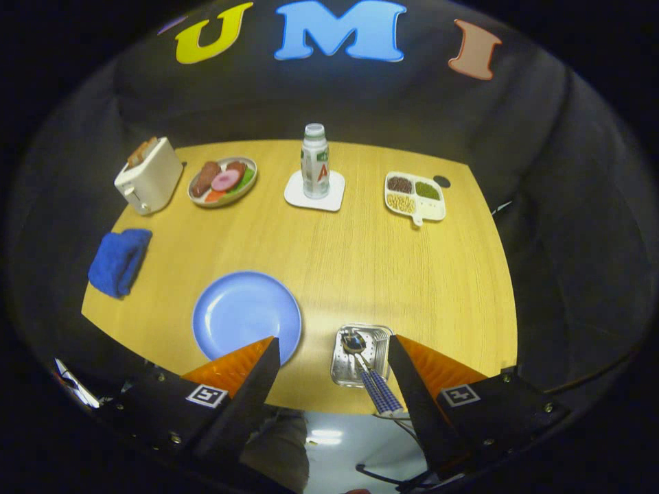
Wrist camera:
Query: Tell me by how much the divided tray at (x=416, y=196) is farther from the camera than the wooden table at (x=374, y=268).
Result: ~9.7 cm.
Query: Which has more distance from the camera: the white coaster at (x=332, y=197) or the bottle at (x=316, y=159)?
Result: The white coaster.
Query: Of the blue plate at (x=246, y=313) and the small dark disc at (x=441, y=181), which sits deeper in the scene?
Result: The small dark disc.
Query: Answer this for the image: the spot at pixel (x=342, y=382) closer to the camera than the spot at pixel (x=523, y=322)? Reply YES or NO.
Result: YES.
Query: Estimate depth: the spot at pixel (x=320, y=340).
Result: ~35.1 cm.
